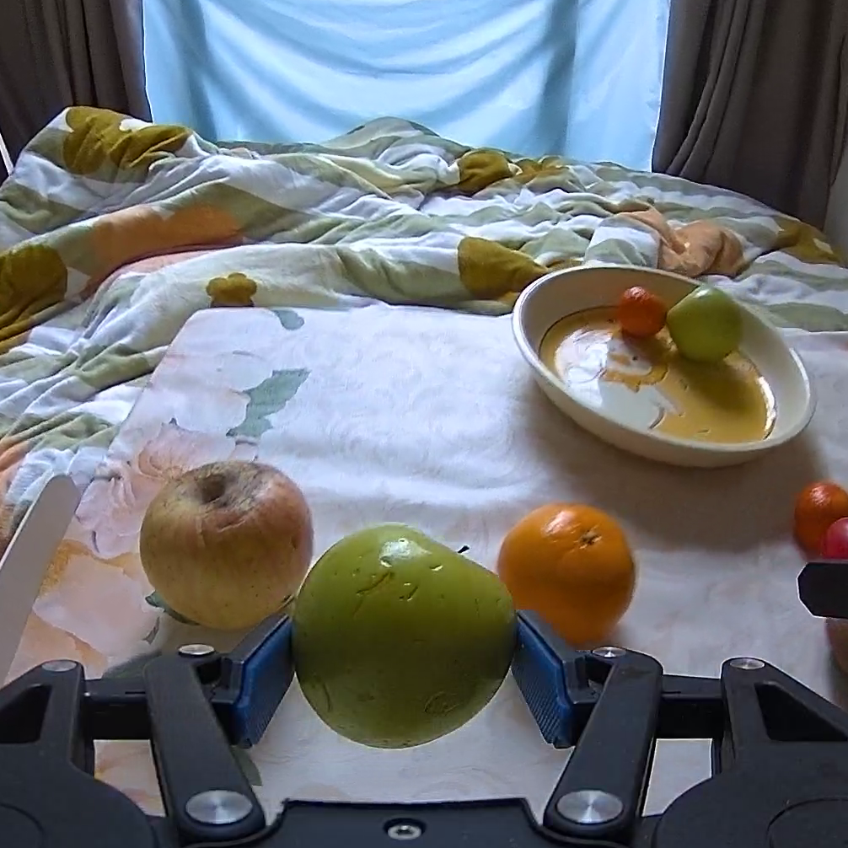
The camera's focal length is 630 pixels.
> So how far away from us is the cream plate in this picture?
That's 40.4 centimetres.
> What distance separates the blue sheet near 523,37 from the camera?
Maybe 119.5 centimetres.
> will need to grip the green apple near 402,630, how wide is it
About 4.7 centimetres across.
